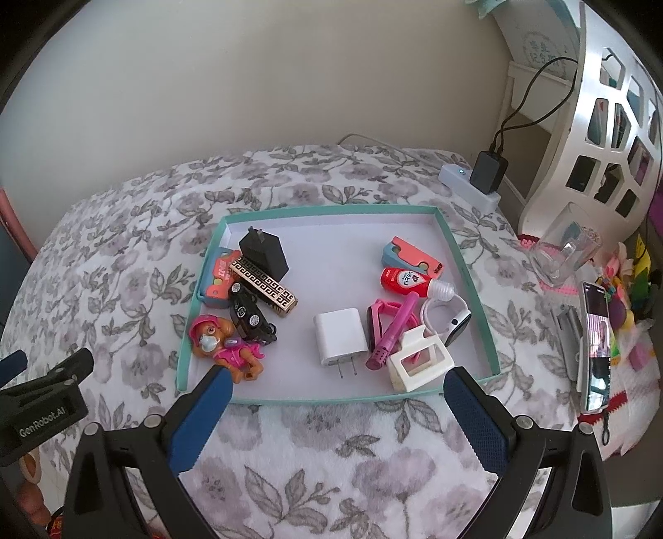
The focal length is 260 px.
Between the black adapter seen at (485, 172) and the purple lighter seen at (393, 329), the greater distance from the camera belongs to the black adapter.
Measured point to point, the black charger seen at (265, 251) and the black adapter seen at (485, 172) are 348 mm apart.
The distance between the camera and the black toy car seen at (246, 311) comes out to 222 mm.
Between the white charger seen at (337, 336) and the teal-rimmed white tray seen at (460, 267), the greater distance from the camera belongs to the teal-rimmed white tray.
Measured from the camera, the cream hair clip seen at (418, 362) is 201 mm away.
